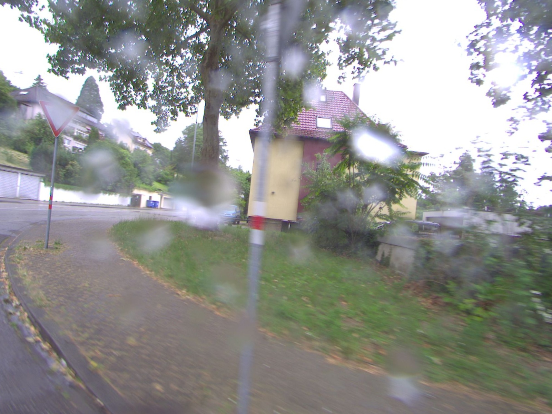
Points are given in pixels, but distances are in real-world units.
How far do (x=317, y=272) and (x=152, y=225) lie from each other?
7.67 m

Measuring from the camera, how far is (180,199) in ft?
238

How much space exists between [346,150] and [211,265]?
8574 mm

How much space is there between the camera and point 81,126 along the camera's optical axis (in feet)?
24.9

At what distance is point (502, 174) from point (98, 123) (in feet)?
26.1

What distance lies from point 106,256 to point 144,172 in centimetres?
5849

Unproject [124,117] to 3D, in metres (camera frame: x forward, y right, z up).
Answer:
(7.99, -3.63, 2.06)

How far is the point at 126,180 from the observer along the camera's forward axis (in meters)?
47.0

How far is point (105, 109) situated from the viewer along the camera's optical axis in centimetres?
779

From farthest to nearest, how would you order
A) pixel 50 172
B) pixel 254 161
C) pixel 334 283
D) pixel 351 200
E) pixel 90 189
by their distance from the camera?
pixel 90 189 → pixel 50 172 → pixel 254 161 → pixel 351 200 → pixel 334 283

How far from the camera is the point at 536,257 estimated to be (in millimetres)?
4678

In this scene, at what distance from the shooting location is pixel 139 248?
27.0 ft

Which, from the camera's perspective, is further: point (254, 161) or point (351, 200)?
point (254, 161)

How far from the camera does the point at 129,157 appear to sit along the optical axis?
51.3 m

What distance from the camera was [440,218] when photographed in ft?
77.3

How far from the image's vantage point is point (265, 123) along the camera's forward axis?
2429 millimetres

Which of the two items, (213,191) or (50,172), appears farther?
(50,172)

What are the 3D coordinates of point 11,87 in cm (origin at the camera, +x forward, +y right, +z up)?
(681, -547, 239)

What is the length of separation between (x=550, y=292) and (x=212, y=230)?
8920 mm

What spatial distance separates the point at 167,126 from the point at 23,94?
376 inches

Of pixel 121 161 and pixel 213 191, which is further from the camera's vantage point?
pixel 121 161

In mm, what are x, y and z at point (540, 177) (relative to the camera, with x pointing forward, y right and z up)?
(6615, 4885, 521)

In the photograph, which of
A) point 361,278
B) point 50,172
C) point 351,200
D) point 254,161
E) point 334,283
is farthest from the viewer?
point 50,172
